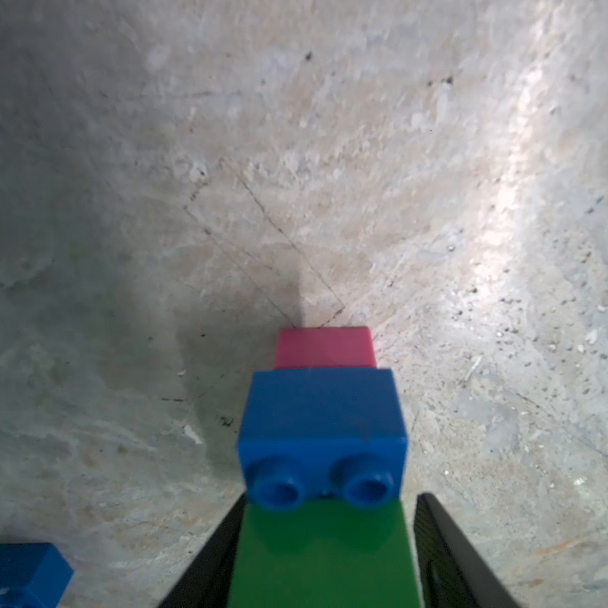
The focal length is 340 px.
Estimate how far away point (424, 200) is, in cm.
9.8
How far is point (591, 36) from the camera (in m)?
0.080
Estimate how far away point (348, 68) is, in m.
0.081
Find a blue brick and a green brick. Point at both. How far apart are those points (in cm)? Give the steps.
Blue brick: pixel (324, 437), depth ≈ 6.7 cm
Green brick: pixel (328, 553), depth ≈ 6.6 cm
Difference across the image ≈ 2.1 cm
Depth difference = 6.7 − 6.6 = 0.1 cm
Total distance = √(difference across the image² + depth difference²) = √(2.1² + 0.1²) = 2.1 cm
